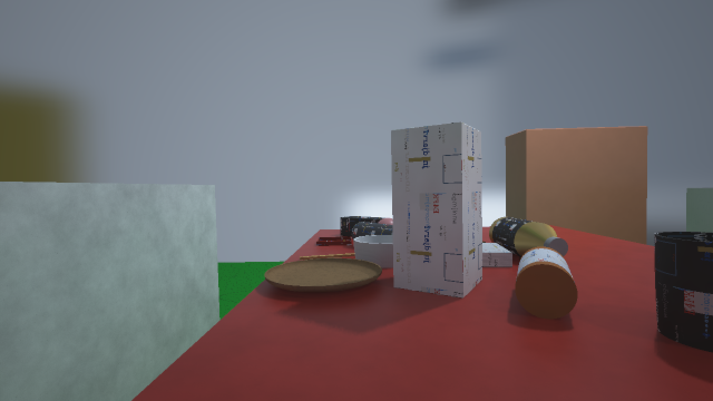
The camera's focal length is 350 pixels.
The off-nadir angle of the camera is 88 degrees.
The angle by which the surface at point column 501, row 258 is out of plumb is 2 degrees.
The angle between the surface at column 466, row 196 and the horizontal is 90 degrees.
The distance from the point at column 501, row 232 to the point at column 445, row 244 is 278 mm.
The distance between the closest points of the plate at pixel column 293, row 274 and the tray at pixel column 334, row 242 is 215 mm.
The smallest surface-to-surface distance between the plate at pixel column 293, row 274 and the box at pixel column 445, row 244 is 20 mm.
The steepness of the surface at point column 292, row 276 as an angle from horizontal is 2 degrees.
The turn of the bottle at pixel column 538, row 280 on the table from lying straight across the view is 63 degrees.
